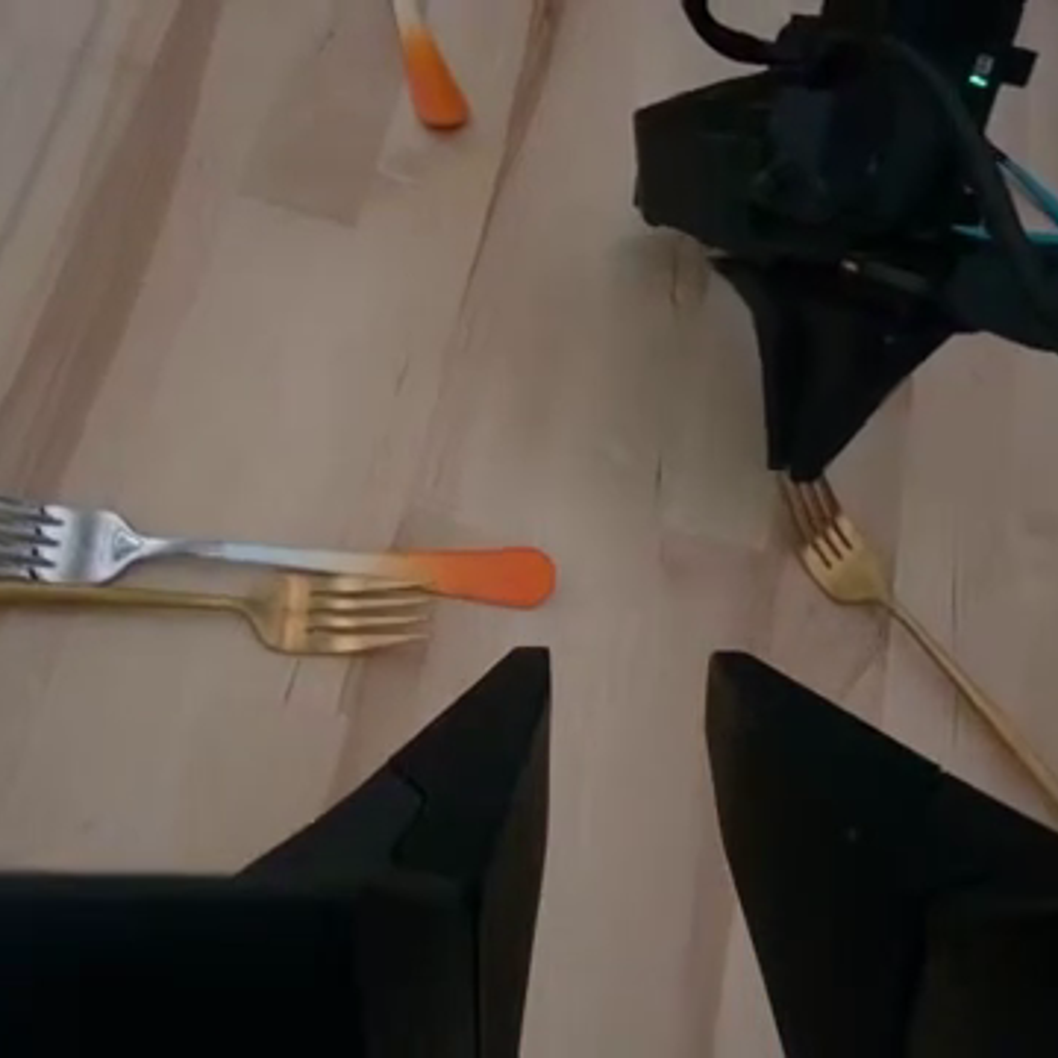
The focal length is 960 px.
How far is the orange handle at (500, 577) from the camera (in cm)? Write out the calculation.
Real span ≈ 4.9 cm
Edge pixels: (412, 577), (553, 577)
Apparent span = 553 − 412 = 141 px
Distance = focal length × real span ÷ apparent span = 960 × 4.9 ÷ 141 = 33.4 cm
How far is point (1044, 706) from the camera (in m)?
0.364
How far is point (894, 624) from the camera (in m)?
0.360
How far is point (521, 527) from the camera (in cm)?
34.2
